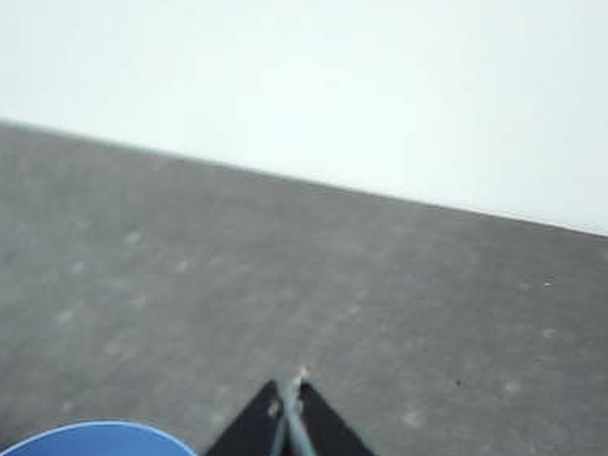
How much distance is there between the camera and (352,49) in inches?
31.15

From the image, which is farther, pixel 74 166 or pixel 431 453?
pixel 74 166

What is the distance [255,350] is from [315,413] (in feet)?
1.635

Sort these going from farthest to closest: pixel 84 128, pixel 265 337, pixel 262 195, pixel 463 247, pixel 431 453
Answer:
pixel 84 128 > pixel 262 195 > pixel 463 247 > pixel 265 337 > pixel 431 453

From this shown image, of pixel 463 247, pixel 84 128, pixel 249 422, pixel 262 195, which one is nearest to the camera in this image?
pixel 249 422

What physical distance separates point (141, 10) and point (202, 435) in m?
0.548

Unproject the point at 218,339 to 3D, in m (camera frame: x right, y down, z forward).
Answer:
(-0.073, 0.096, 0.617)

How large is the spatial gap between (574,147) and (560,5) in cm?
14.2

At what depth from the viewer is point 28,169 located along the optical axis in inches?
35.42

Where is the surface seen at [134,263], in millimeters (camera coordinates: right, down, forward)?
(-168, 35, 718)

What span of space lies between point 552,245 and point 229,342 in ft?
1.185

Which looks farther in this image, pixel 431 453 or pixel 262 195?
pixel 262 195

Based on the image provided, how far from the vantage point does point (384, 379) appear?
57.5 centimetres

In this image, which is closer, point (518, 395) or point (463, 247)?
point (518, 395)

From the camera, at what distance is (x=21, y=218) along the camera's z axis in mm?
793

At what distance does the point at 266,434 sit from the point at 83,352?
53.1 centimetres

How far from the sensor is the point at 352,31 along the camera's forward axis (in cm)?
78.1

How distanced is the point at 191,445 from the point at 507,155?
18.21 inches

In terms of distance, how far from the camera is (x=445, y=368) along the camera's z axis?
1.929 ft

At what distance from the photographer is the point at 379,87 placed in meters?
0.799

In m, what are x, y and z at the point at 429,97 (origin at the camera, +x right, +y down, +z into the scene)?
(0.134, -0.139, 0.784)

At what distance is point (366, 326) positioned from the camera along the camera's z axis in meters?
0.636

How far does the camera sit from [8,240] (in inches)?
29.59
